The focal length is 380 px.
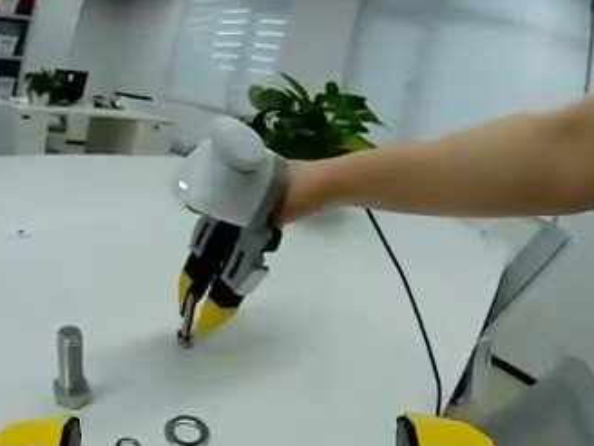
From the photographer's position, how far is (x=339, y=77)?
281.3 centimetres

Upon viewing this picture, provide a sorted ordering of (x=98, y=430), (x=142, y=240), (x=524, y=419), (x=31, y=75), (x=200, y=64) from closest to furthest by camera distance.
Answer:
(x=98, y=430) < (x=524, y=419) < (x=142, y=240) < (x=31, y=75) < (x=200, y=64)

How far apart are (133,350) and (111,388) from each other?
0.060 m

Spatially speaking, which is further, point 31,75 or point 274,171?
point 31,75

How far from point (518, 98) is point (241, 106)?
2.379m

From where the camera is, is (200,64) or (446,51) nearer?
(446,51)

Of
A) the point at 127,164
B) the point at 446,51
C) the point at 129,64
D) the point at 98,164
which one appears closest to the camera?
the point at 98,164

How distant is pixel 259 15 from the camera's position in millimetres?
3304

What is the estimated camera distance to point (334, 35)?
2834 millimetres

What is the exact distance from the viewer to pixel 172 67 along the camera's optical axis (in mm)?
4068

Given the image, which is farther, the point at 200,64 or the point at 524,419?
the point at 200,64

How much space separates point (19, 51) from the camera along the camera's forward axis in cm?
371.2

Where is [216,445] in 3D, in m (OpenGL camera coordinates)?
(-0.056, -0.170, -0.253)

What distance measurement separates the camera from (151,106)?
13.306ft

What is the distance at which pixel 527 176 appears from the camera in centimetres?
25.9

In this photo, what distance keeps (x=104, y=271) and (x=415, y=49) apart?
2632 mm

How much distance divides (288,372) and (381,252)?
585 mm

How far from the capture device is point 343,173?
0.312 metres

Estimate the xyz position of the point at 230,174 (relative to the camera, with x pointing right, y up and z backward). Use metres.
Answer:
(-0.045, 0.034, -0.262)

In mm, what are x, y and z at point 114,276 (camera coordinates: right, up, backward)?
(-232, -67, -448)

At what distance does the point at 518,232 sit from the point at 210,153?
2346 mm

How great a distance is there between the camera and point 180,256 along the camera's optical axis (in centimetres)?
56.9

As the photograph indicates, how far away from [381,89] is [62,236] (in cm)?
252.6
